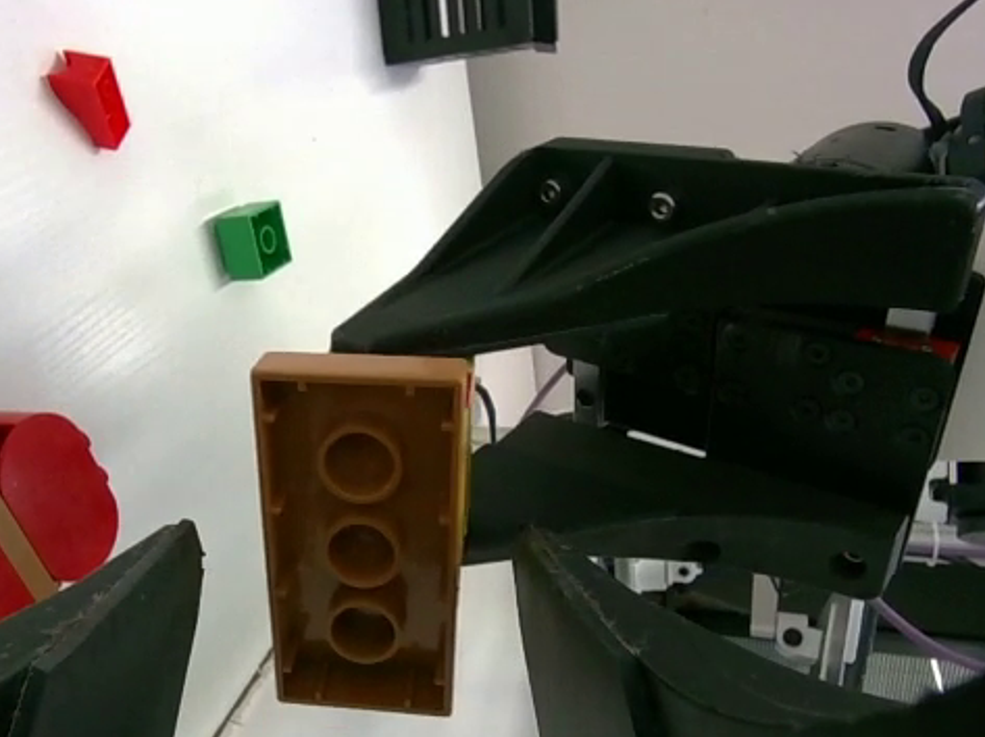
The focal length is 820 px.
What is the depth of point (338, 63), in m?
0.512
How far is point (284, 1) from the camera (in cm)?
45.0
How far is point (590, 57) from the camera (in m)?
0.756
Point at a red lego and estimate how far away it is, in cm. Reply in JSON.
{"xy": [84, 82], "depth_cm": 29.9}
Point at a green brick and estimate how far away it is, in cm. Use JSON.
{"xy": [250, 232], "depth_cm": 39.0}
